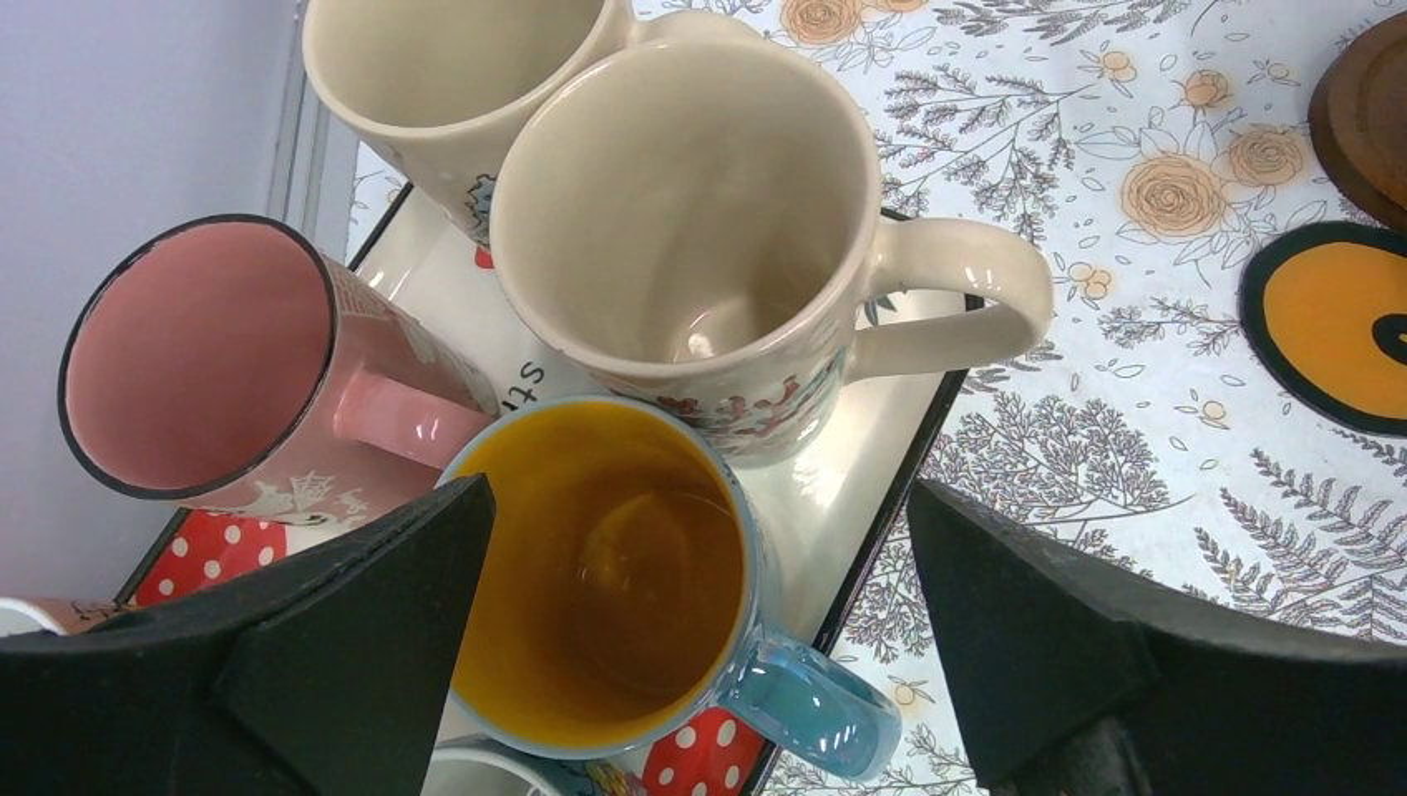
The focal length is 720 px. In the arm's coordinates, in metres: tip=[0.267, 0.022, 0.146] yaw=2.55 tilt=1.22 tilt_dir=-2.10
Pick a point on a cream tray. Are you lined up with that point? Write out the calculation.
Cream tray: pixel (833, 493)
Going straight down, the gripper lands at: (757, 569)
Error right in the image ≈ 0.030 m
Error up in the image ≈ 0.027 m
Image right, in the arm's axes = (cos(yaw), sin(yaw)) = (cos(2.55), sin(2.55)) = (-0.830, 0.558)
Image up, in the arm's axes = (-sin(yaw), cos(yaw)) = (-0.558, -0.830)
Move = error right × image right + error up × image up = 0.030 × (-0.830, 0.558) + 0.027 × (-0.558, -0.830) = (-0.040, -0.006) m
Target = tip + move = (0.267, 0.022) + (-0.040, -0.006) = (0.227, 0.016) m
Distance to move = √((-0.040)² + (-0.006)²) = 0.040 m
Lined up (within 0.02 m)? 0.040 ≥ 0.02, so no
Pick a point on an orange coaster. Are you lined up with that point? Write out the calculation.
Orange coaster: pixel (1336, 324)
Going straight down, the gripper lands at: (757, 569)
Error right in the image ≈ 0.221 m
Error up in the image ≈ 0.087 m
Image right, in the arm's axes = (cos(yaw), sin(yaw)) = (cos(2.55), sin(2.55)) = (-0.830, 0.558)
Image up, in the arm's axes = (-sin(yaw), cos(yaw)) = (-0.558, -0.830)
Move = error right × image right + error up × image up = 0.221 × (-0.830, 0.558) + 0.087 × (-0.558, -0.830) = (-0.232, 0.051) m
Target = tip + move = (0.267, 0.022) + (-0.232, 0.051) = (0.035, 0.073) m
Distance to move = √((-0.232)² + 0.051²) = 0.238 m
Lined up (within 0.02 m)? 0.238 ≥ 0.02, so no
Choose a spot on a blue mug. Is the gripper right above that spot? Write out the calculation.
Blue mug: pixel (596, 581)
Going straight down, the gripper lands at: (757, 569)
Error right in the image ≈ -0.060 m
Error up in the image ≈ -0.005 m
Image right, in the arm's axes = (cos(yaw), sin(yaw)) = (cos(2.55), sin(2.55)) = (-0.830, 0.558)
Image up, in the arm's axes = (-sin(yaw), cos(yaw)) = (-0.558, -0.830)
Move = error right × image right + error up × image up = -0.060 × (-0.830, 0.558) + (-0.005) × (-0.558, -0.830) = (0.053, -0.029) m
Target = tip + move = (0.267, 0.022) + (0.053, -0.029) = (0.320, -0.007) m
Distance to move = √(0.053² + (-0.029)²) = 0.060 m
Lined up (within 0.02 m)? 0.060 ≥ 0.02, so no
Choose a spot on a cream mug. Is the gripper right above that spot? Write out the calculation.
Cream mug: pixel (699, 216)
Going straight down, the gripper lands at: (757, 569)
Error right in the image ≈ -0.010 m
Error up in the image ≈ 0.106 m
Image right, in the arm's axes = (cos(yaw), sin(yaw)) = (cos(2.55), sin(2.55)) = (-0.830, 0.558)
Image up, in the arm's axes = (-sin(yaw), cos(yaw)) = (-0.558, -0.830)
Move = error right × image right + error up × image up = -0.010 × (-0.830, 0.558) + 0.106 × (-0.558, -0.830) = (-0.051, -0.094) m
Target = tip + move = (0.267, 0.022) + (-0.051, -0.094) = (0.216, -0.072) m
Distance to move = √((-0.051)² + (-0.094)²) = 0.107 m
Lined up (within 0.02 m)? 0.107 ≥ 0.02, so no
